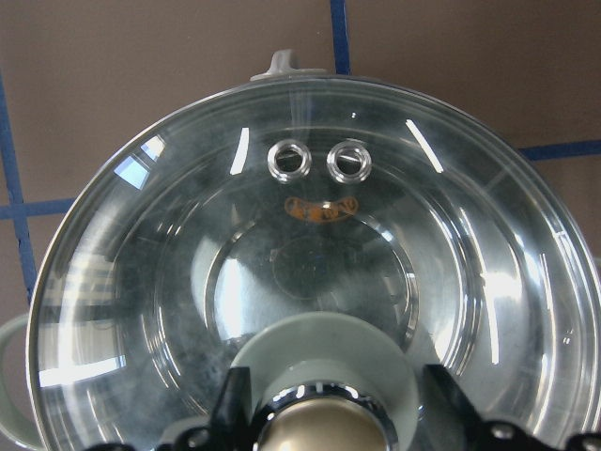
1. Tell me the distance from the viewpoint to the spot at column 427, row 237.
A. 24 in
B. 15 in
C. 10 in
C
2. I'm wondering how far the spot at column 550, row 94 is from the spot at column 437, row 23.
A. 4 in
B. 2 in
A
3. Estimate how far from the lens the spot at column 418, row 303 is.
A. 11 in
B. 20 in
A
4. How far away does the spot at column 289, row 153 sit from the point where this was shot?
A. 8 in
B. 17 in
A
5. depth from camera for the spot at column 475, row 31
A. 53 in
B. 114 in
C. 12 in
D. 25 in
C
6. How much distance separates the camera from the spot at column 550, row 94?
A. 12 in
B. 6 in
A
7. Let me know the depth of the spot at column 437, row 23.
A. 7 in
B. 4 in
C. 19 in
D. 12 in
D
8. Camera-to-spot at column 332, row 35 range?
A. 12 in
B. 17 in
A
